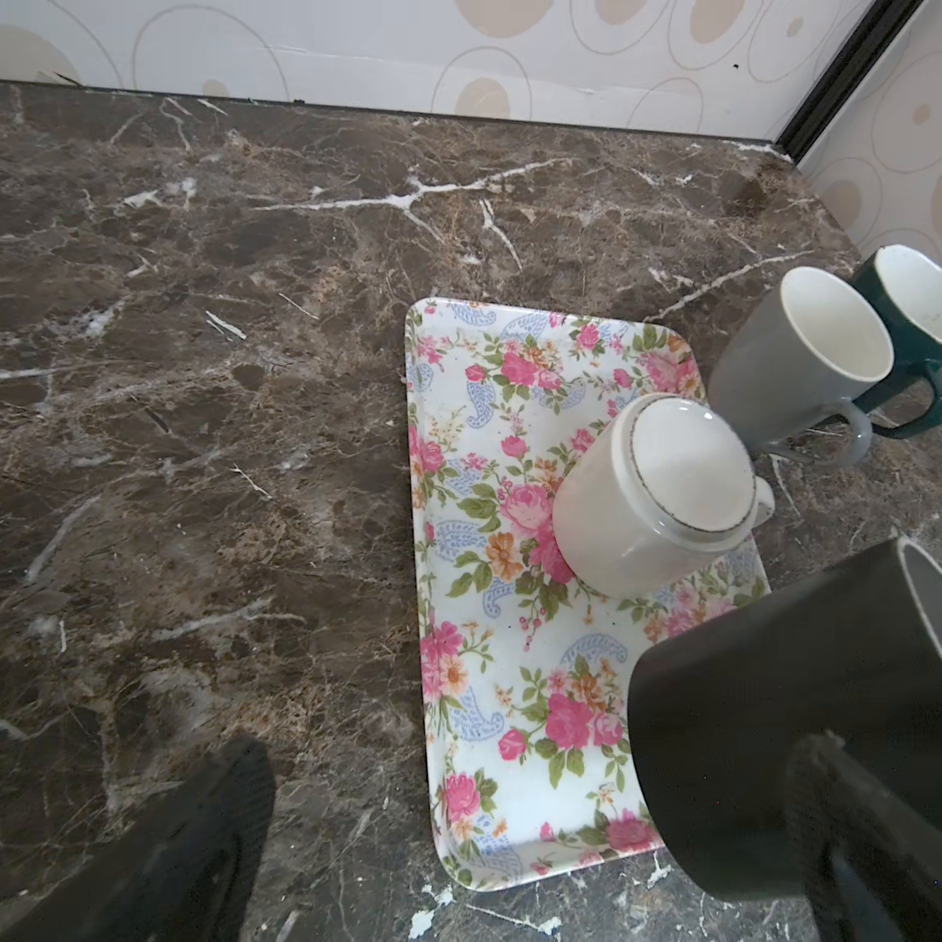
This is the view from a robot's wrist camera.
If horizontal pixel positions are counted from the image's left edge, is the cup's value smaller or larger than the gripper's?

larger

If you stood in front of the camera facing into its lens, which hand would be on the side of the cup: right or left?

left

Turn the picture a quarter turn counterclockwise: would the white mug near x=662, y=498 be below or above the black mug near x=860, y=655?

below

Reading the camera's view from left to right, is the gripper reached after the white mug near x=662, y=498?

no

